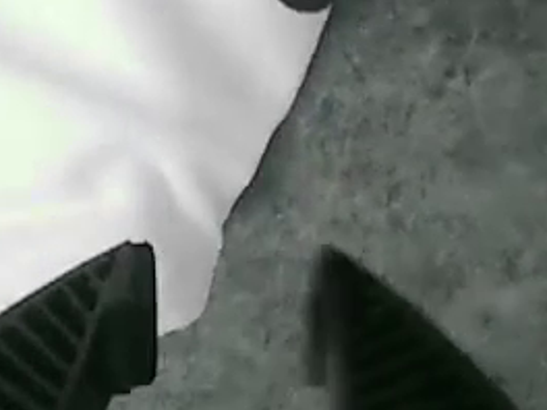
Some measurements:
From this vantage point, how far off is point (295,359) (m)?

0.211 m

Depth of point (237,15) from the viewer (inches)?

6.0 in

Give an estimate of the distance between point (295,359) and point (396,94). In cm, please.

6.6 cm

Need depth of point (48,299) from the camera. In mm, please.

117 mm

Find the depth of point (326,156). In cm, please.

18.6 cm

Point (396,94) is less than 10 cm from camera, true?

nope

